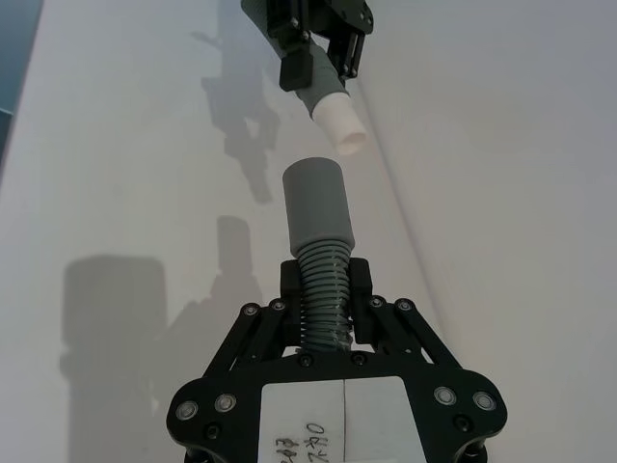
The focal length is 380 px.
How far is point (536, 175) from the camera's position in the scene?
17.89 inches

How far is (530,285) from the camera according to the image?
44.7 cm

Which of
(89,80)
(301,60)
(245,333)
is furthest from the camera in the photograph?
(89,80)

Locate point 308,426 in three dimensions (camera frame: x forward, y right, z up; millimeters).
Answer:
(101, 0, -52)

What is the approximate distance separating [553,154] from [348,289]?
0.407 metres

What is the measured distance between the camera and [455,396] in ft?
0.351

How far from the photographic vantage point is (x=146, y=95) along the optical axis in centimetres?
32.5

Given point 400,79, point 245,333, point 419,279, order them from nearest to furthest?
point 245,333 → point 419,279 → point 400,79

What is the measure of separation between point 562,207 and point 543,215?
0.071ft

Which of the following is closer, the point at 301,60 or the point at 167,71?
the point at 301,60

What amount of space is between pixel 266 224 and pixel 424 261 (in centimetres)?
22.6

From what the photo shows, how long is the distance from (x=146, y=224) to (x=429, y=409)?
232 mm

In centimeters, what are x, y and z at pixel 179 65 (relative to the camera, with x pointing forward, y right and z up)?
(36.4, -12.6, 16.1)

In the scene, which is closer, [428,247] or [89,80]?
[89,80]

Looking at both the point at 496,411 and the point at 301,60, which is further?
the point at 301,60

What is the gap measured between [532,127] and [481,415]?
0.461m

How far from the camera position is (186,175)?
0.312m

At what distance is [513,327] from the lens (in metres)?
0.458

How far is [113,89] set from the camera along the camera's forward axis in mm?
308

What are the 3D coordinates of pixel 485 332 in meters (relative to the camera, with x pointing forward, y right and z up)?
(0.481, 0.224, -0.129)

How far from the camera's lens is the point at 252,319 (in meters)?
0.146

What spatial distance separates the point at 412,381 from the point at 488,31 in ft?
1.805

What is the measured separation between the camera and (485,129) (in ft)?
1.667
